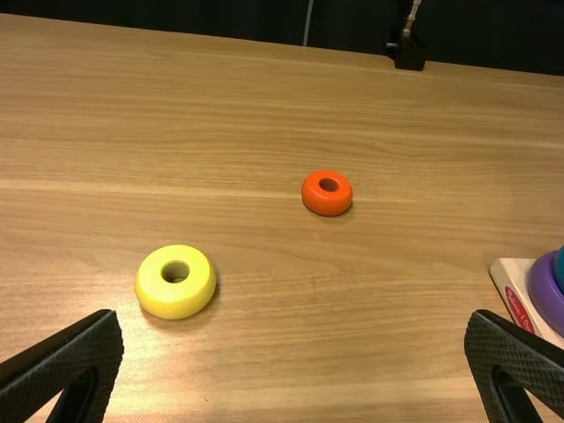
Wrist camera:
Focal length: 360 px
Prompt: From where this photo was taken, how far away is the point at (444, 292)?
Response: 263 mm

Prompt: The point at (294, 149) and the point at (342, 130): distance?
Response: 73 mm

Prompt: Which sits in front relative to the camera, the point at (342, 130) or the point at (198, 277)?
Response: the point at (198, 277)

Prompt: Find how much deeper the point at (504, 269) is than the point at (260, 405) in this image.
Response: 68 mm

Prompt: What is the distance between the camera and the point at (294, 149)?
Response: 366 mm

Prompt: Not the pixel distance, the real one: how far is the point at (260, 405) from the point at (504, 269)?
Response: 197 mm

